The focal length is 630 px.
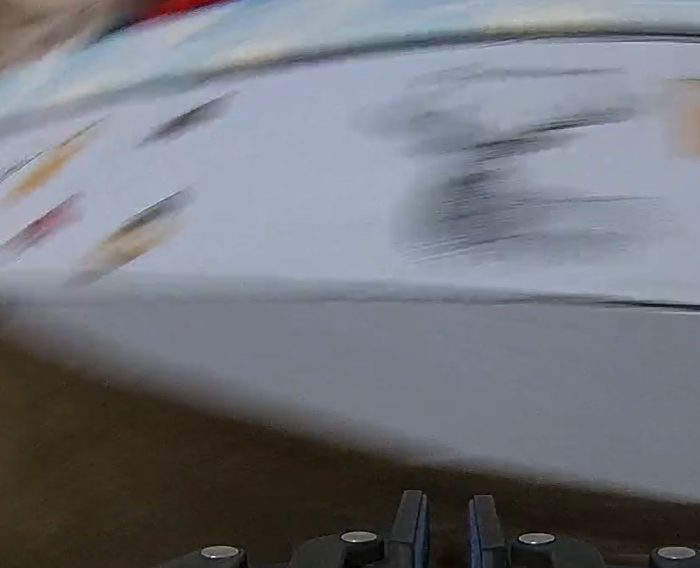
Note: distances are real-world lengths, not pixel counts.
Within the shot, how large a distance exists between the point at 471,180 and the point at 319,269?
0.347 ft

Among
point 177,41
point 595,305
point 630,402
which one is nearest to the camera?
point 630,402

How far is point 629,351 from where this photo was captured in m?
0.24

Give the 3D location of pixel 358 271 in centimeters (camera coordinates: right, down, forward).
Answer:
(0.4, -0.7, 33.9)

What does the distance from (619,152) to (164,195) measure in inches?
13.22

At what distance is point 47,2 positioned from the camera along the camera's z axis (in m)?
0.96

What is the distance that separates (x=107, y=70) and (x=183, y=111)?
1.149 feet

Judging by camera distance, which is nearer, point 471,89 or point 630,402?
point 630,402

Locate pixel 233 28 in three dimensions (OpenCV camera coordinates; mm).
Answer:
(-168, -351, 820)

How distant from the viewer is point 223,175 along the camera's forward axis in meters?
0.48

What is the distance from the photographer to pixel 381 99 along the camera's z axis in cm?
50.0

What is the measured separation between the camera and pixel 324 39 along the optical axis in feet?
2.12

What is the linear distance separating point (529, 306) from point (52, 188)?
0.52 metres

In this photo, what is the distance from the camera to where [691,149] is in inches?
13.31

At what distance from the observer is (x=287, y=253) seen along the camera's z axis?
372 millimetres

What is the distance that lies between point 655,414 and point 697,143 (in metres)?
0.21

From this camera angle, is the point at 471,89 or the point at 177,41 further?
the point at 177,41

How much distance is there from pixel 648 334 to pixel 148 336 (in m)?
0.27

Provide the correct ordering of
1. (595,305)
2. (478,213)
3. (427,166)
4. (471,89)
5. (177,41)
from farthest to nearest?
(177,41), (471,89), (427,166), (478,213), (595,305)

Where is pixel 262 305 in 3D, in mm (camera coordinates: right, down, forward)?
(-48, 11, 343)

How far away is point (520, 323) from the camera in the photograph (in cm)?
27.6

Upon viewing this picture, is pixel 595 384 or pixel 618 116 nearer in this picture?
pixel 595 384

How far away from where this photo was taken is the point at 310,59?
628 mm
